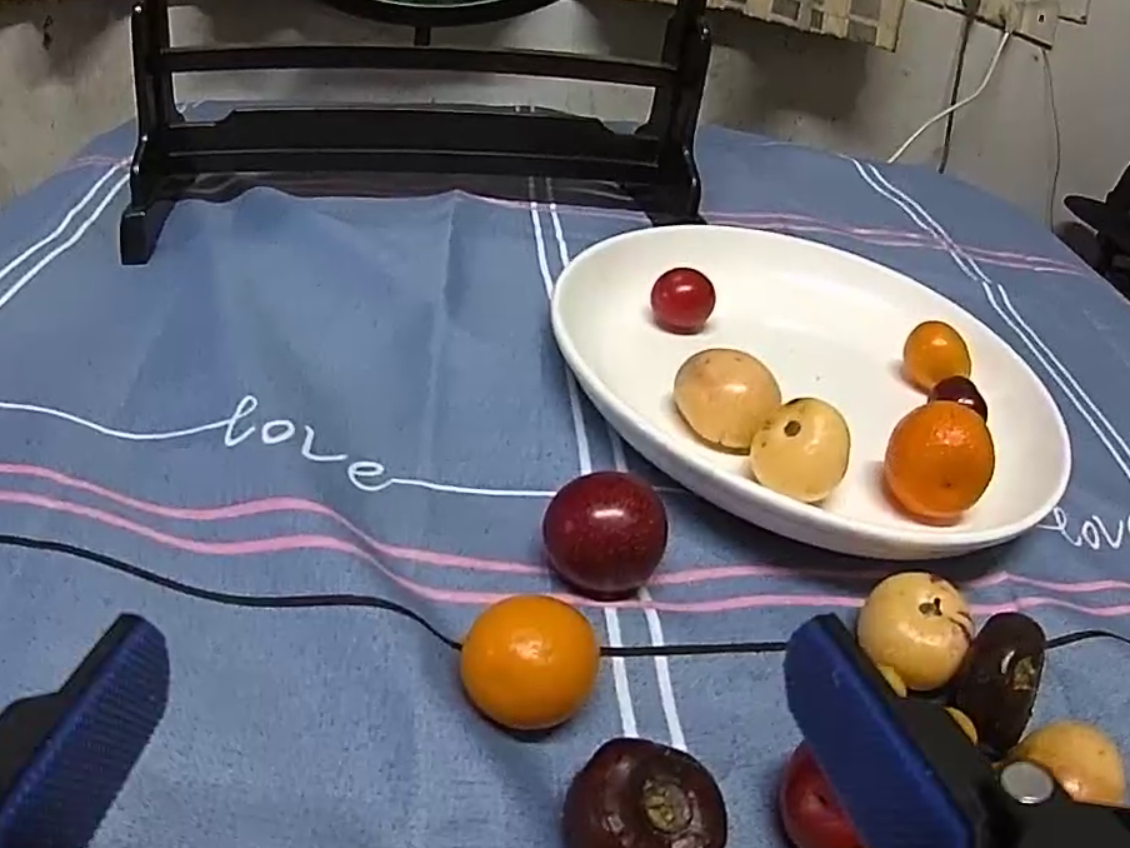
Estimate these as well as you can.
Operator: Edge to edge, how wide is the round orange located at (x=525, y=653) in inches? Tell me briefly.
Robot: The round orange located at (x=525, y=653): about 1.4 inches.
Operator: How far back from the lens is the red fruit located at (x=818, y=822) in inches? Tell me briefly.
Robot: Around 6.1 inches.
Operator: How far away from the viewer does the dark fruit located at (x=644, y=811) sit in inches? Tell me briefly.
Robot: It's roughly 6.5 inches from the lens.
